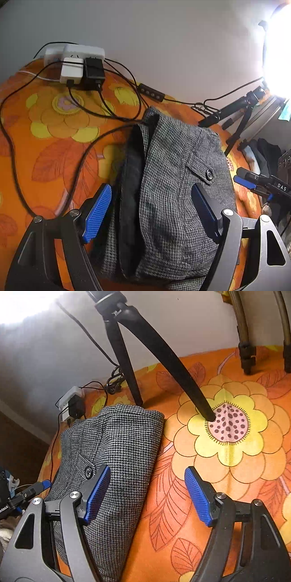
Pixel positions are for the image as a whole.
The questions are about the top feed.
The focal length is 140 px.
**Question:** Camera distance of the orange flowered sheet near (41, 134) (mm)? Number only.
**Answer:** 153

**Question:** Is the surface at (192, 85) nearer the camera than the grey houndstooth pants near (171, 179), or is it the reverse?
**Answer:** grey houndstooth pants near (171, 179)

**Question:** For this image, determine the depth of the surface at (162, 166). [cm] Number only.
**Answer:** 16.1

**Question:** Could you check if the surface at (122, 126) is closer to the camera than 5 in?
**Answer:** no

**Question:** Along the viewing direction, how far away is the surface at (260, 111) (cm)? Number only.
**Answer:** 30.4

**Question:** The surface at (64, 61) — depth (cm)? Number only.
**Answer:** 19.3

